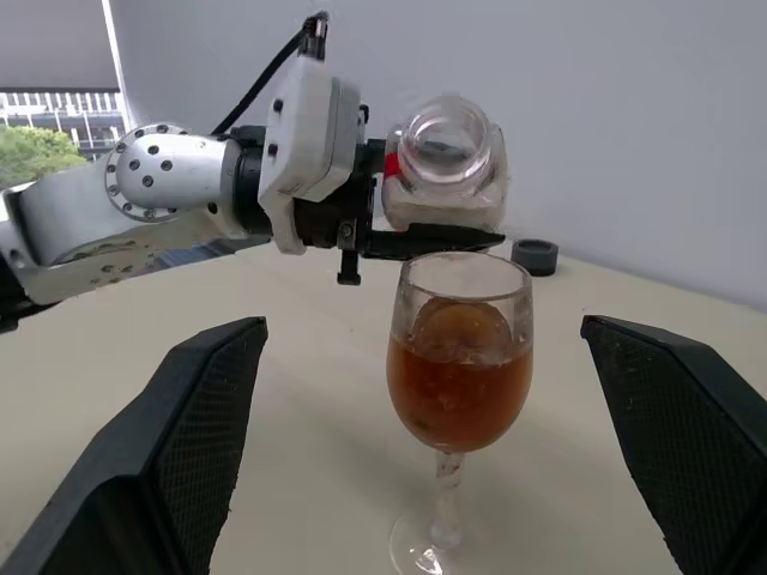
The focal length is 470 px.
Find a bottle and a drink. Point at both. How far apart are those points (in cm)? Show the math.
Bottle: at (446, 173), depth ≈ 20.3 cm
Drink: at (459, 371), depth ≈ 19.8 cm
Difference in the image plane ≈ 8.5 cm
Depth difference = 20.3 - 19.8 = 0.5 cm
Straight-line distance = √(difference in the image plane² + depth difference²) = √(8.5² + 0.5²) = 8.5 cm
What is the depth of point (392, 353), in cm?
21.6
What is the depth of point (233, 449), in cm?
8.1
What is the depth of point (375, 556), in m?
0.27
